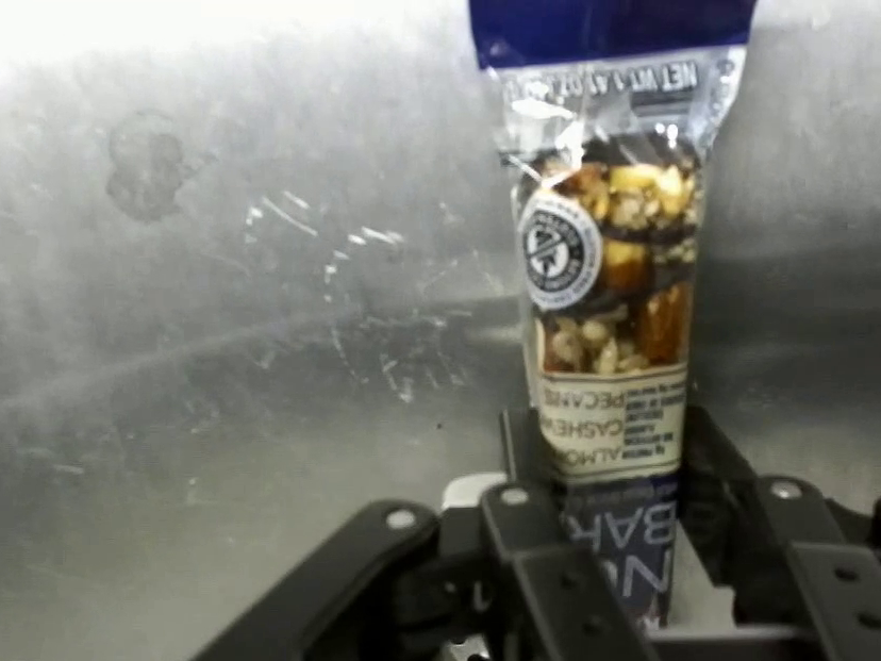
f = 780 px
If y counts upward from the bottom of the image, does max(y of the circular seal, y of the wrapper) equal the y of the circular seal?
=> no
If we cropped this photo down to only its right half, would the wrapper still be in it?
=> yes
